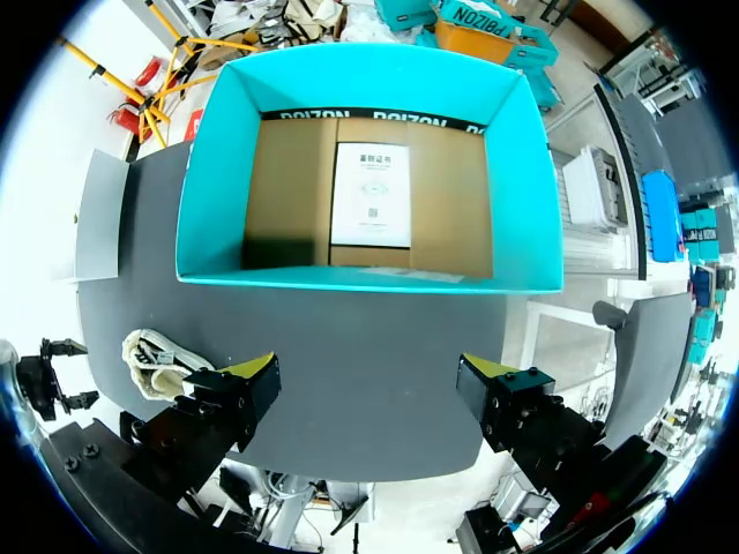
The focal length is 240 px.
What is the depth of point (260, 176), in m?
0.338
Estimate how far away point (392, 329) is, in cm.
35.0
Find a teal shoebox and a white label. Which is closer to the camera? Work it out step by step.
Teal shoebox: at (367, 80), depth ≈ 25.2 cm
White label: at (371, 216), depth ≈ 34.4 cm
Depths: 25.2 < 34.4
Closer: teal shoebox
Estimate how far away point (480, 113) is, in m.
0.289
